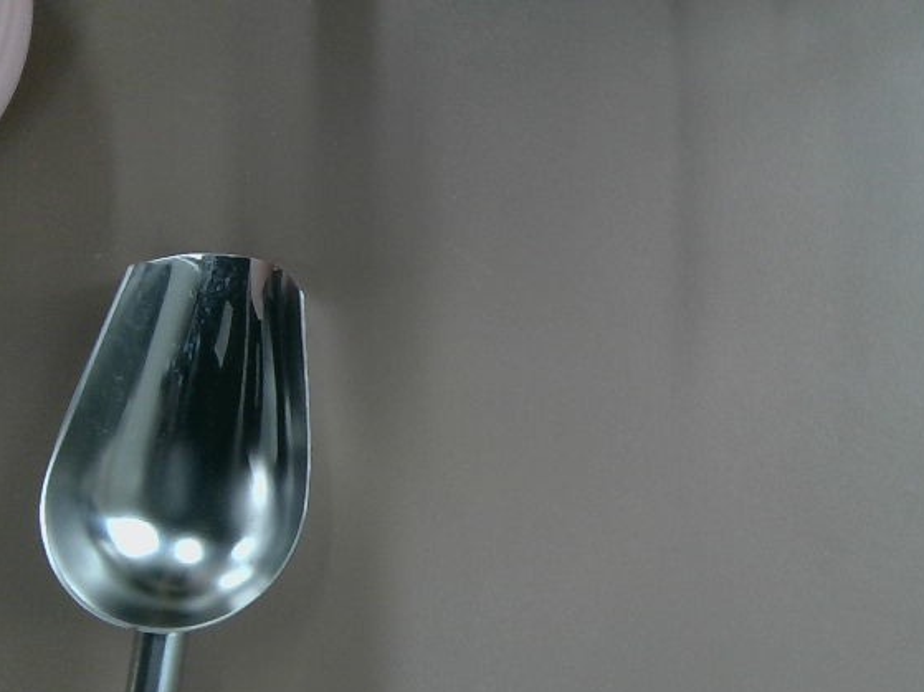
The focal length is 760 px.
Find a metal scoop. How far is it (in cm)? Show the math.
Position in the image: (177, 463)
Edge pixels: (45, 476), (286, 561)
Span in the image = √((286 - 45)² + (561 - 476)²) = 256 px
Actual span ≈ 9.7 cm
Depth = focal length · actual span / span in the image = 760 · 9.7 / 256 = 28.8 cm
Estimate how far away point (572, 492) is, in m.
0.33
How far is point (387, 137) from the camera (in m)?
0.32
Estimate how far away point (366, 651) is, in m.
0.33
